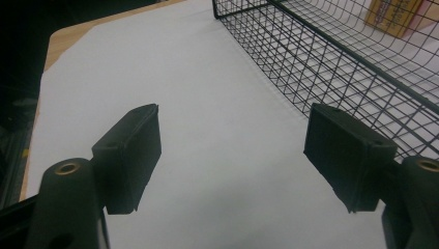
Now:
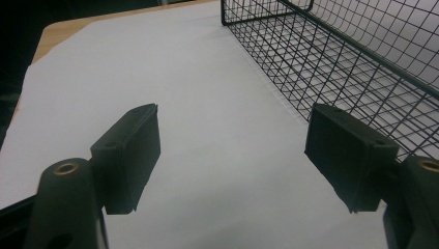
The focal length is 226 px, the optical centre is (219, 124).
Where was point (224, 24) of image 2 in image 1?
[216, 17]
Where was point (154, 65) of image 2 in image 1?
[154, 63]
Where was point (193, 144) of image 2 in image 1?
[192, 132]
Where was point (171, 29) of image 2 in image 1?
[167, 27]
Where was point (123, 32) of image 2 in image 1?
[124, 34]
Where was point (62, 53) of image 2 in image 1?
[70, 58]
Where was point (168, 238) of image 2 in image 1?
[174, 210]
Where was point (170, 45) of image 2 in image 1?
[167, 42]
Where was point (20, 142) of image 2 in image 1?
[45, 141]
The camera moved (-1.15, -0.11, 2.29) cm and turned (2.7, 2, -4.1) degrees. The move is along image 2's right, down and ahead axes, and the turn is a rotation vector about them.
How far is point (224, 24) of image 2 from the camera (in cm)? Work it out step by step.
In image 1: (216, 17)
Lens distortion: small
With the camera's turn undone = (216, 17) rotated by (-2.7, -2, 4.1) degrees = (215, 29)
Parallax in x = 215 - 224 = -9 px, too small to triangulate
Estimated depth: about 32.4 cm
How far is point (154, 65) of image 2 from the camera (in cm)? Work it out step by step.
In image 1: (154, 63)
Lens distortion: small
With the camera's turn undone = (154, 63) rotated by (-2.7, -2, 4.1) degrees = (150, 69)
Parallax in x = 150 - 154 = -4 px, too small to triangulate
Estimated depth: about 25.5 cm
